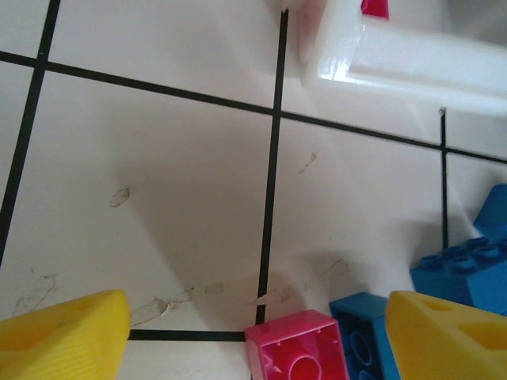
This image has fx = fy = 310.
Q: Suppose the picture is rotated 270 degrees clockwise. Is the blue brick seen at [366, 333] then in the bottom or top half?
A: top
Q: Bucketing x into two bins where bin 0 is the right half, which does the blue brick seen at [366, 333] fall in, column 1 or column 0?
A: column 0
